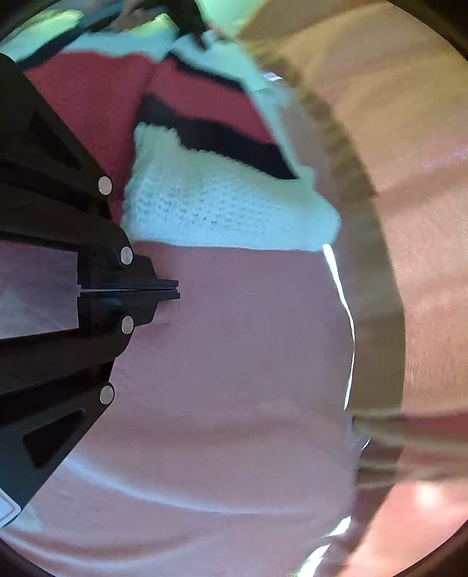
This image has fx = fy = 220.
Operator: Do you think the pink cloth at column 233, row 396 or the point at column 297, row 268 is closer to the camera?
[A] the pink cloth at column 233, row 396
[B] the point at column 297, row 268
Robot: [A] the pink cloth at column 233, row 396
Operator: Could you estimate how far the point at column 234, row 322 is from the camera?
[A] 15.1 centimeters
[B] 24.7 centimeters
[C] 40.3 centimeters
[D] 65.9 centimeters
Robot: [A] 15.1 centimeters
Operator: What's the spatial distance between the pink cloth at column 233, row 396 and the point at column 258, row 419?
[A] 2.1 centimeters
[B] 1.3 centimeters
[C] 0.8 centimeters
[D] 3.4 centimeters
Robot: [D] 3.4 centimeters
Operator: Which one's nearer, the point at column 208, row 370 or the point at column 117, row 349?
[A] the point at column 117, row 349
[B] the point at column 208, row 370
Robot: [A] the point at column 117, row 349
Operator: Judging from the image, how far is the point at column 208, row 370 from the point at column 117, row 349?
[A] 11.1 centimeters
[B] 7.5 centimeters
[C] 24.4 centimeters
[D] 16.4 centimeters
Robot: [B] 7.5 centimeters
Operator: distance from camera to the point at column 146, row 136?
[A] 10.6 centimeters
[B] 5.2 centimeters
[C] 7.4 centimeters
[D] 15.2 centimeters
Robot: [A] 10.6 centimeters
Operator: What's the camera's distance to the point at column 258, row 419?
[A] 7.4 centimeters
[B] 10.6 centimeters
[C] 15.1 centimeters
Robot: [C] 15.1 centimeters
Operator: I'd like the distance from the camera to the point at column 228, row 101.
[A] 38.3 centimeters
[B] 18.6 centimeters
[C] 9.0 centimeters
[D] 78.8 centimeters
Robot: [B] 18.6 centimeters
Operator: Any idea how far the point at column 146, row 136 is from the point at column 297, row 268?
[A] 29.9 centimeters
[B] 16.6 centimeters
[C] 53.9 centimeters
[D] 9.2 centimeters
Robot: [B] 16.6 centimeters
